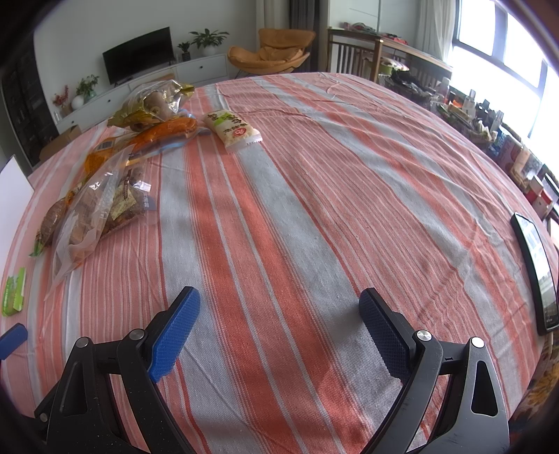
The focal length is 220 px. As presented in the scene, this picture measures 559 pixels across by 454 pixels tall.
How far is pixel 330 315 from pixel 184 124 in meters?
0.25

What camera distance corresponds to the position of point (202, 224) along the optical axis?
0.490ft

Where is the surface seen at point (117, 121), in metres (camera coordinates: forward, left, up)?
(0.180, 0.190, 0.132)

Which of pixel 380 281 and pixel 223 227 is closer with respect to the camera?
pixel 380 281

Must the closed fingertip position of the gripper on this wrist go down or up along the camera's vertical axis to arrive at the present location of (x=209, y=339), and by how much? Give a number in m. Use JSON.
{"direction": "down", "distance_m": 0.022}

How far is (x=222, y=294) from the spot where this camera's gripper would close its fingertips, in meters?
0.03

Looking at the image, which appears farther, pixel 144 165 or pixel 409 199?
pixel 144 165

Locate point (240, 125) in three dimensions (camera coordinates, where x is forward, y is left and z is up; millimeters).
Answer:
(212, 39, 116)

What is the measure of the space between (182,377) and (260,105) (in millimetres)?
337

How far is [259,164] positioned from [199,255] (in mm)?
101

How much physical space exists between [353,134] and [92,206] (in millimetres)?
275

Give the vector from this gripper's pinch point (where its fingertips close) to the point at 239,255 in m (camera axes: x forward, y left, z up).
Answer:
(0.005, 0.024, 0.021)

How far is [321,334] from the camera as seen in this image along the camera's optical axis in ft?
0.34

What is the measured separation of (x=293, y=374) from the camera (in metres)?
0.09

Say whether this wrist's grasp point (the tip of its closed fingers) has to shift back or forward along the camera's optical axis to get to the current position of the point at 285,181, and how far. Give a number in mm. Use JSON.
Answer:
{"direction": "forward", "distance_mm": 46}

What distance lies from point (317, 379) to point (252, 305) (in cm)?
5.4

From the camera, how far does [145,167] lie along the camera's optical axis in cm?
19.4

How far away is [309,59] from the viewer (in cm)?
177.6

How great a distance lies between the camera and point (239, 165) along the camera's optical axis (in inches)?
7.54

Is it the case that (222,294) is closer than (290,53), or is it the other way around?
(222,294)

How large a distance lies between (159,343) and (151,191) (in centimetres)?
15.5

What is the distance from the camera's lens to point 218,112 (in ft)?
0.77

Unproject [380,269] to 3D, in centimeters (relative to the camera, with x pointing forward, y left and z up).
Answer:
(12.5, -6.7, -2.4)

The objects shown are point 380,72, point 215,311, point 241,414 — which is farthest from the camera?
point 380,72

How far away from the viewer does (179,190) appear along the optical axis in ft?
0.57

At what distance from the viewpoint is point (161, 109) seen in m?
0.20

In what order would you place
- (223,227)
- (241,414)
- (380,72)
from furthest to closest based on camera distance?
(380,72), (223,227), (241,414)
